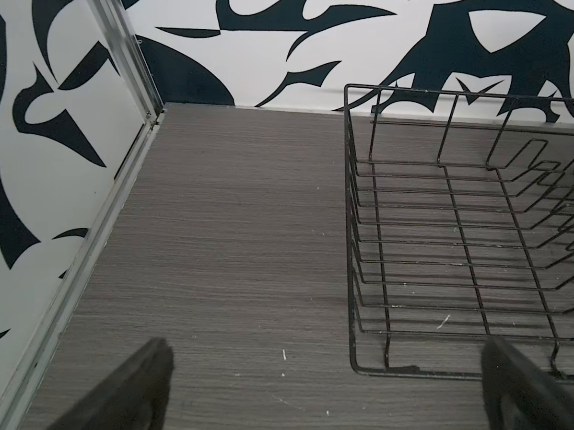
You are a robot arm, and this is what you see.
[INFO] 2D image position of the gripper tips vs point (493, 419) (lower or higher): higher
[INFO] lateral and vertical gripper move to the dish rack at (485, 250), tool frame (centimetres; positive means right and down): (22.1, 18.8)
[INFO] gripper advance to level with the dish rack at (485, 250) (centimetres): 27.9
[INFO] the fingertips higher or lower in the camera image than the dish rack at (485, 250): lower
